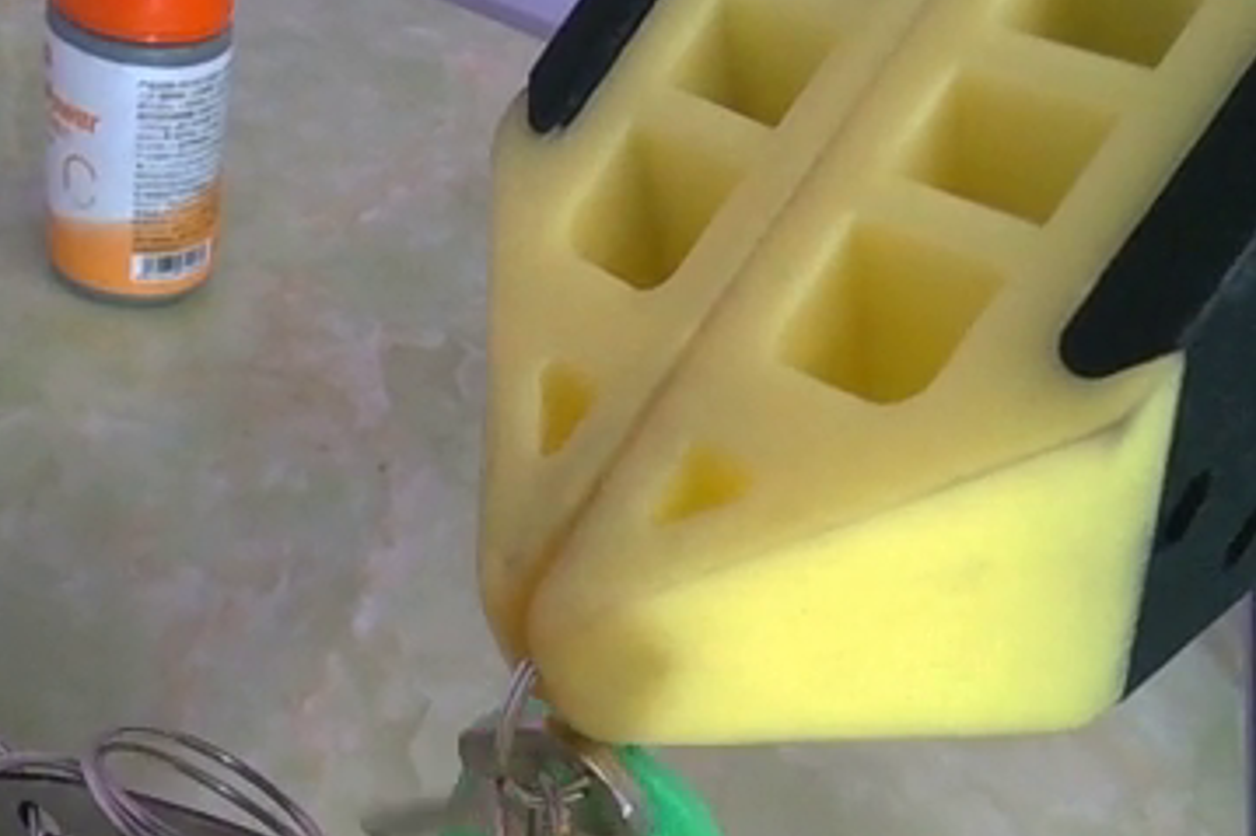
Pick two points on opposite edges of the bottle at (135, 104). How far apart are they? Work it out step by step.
Actual size ~ 5.0 cm
Endpoints: (50, 101), (225, 108)
Apparent size = sqrt((225 - 50)**2 + (108 - 101)**2) = 175 px
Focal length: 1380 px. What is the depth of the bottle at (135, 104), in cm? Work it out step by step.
Distance = focal length * actual size / apparent size = 1380 * 5.0 / 175 = 39.4 cm
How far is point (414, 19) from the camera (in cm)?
65.7
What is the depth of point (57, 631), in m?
0.339
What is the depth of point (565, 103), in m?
0.097
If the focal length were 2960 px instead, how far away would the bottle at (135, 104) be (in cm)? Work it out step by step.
Distance = focal length * actual size / apparent size = 2960 * 5.0 / 175 = 84.6 cm
